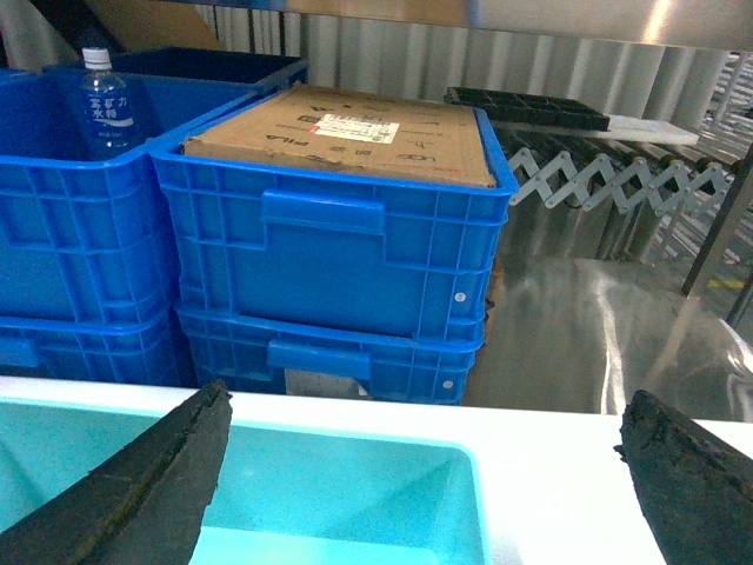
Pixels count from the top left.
[request] Estimate how far the teal bin at (472,470) sits to the left or right of the gripper tips. Round it. Say it as you would aloud.
[reply] Four centimetres to the right
[request] Find the gripper-frame vertical offset from the pointing axis to the teal bin at (472,470). Round it. Say it as you would aloud.
[reply] Fifteen centimetres down
